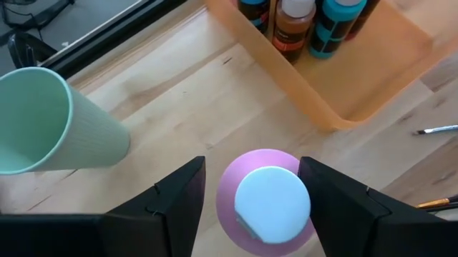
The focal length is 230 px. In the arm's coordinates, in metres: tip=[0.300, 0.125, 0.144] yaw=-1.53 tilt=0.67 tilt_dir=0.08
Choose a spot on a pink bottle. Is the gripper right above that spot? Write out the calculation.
Pink bottle: at (266, 203)
Spot straight below the gripper: (251, 170)
Offset right in the picture ≈ 0.003 m
Offset up in the picture ≈ -0.015 m
Picture right, in the arm's axes = (cos(yaw), sin(yaw)) = (cos(-1.53), sin(-1.53)) = (0.041, -0.999)
Picture up, in the arm's axes = (-sin(yaw), cos(yaw)) = (0.999, 0.041)
Move = offset right * picture right + offset up * picture up = 0.003 * (0.041, -0.999) + (-0.015) * (0.999, 0.041) = (-0.015, -0.004) m
Target = tip + move = (0.300, 0.125) + (-0.015, -0.004) = (0.285, 0.121) m
Distance to move = sqrt((-0.015)^2 + (-0.004)^2) = 0.016 m
Lined up (within 0.02 m)? 0.016 < 0.02, so yes
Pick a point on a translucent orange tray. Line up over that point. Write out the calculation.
Translucent orange tray: at (358, 86)
Spot straight below the gripper: (251, 170)
Offset right in the picture ≈ 0.123 m
Offset up in the picture ≈ 0.107 m
Picture right, in the arm's axes = (cos(yaw), sin(yaw)) = (cos(-1.53), sin(-1.53)) = (0.041, -0.999)
Picture up, in the arm's axes = (-sin(yaw), cos(yaw)) = (0.999, 0.041)
Move = offset right * picture right + offset up * picture up = 0.123 * (0.041, -0.999) + 0.107 * (0.999, 0.041) = (0.112, -0.118) m
Target = tip + move = (0.300, 0.125) + (0.112, -0.118) = (0.412, 0.007) m
Distance to move = sqrt(0.112^2 + (-0.118)^2) = 0.163 m
Lined up to begin with (within 0.02 m)? 0.163 >= 0.02, so no
